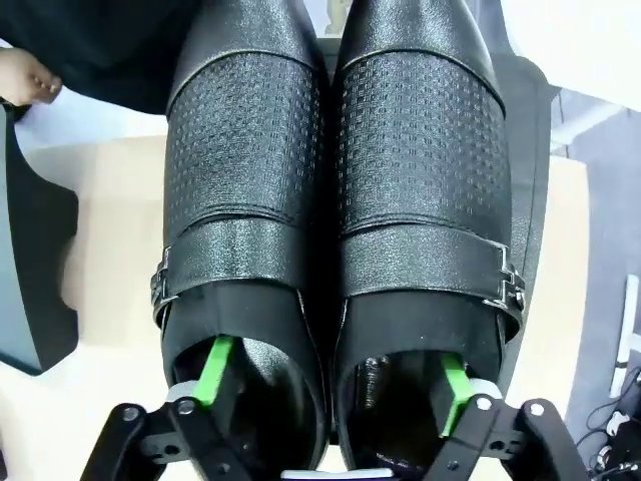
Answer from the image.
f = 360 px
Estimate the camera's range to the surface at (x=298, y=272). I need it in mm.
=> The depth is 109 mm.
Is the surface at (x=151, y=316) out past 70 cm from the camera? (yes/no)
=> No
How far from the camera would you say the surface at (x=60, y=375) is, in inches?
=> Close to 12.6 in.
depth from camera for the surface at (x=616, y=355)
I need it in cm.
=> It's 104.4 cm away.
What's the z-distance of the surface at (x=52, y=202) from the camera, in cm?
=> Maybe 28.1 cm.
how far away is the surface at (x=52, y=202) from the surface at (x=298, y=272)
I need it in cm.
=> About 31.0 cm apart.
